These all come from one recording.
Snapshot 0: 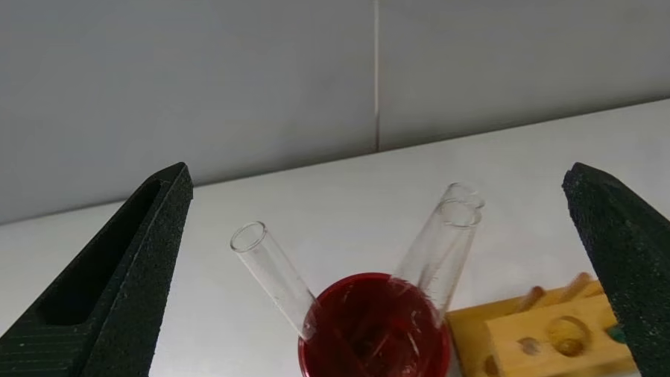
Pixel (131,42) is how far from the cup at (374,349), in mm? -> Approximately 245 mm
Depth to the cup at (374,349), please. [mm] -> Approximately 294 mm
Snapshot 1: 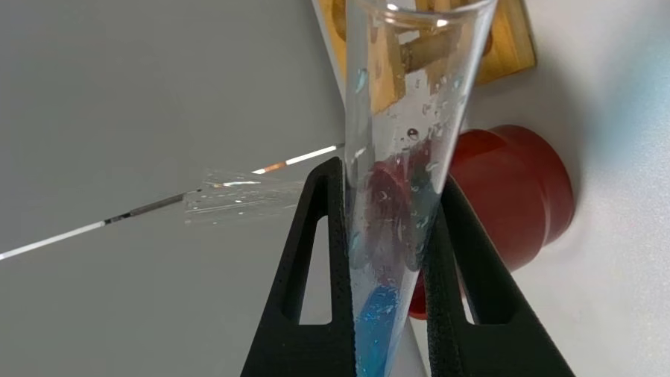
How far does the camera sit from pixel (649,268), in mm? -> Approximately 216 mm
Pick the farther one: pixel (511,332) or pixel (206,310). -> Pixel (206,310)
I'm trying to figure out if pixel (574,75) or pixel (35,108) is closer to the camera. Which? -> Pixel (574,75)
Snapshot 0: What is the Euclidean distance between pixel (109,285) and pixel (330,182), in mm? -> Approximately 343 mm
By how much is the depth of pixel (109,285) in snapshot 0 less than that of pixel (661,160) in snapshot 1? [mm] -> 116 mm
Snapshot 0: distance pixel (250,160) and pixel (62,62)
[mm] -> Approximately 164 mm
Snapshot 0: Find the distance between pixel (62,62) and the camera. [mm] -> Approximately 307 mm
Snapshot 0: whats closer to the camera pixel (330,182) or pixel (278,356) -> Pixel (278,356)
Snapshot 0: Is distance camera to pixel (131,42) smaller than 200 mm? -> No
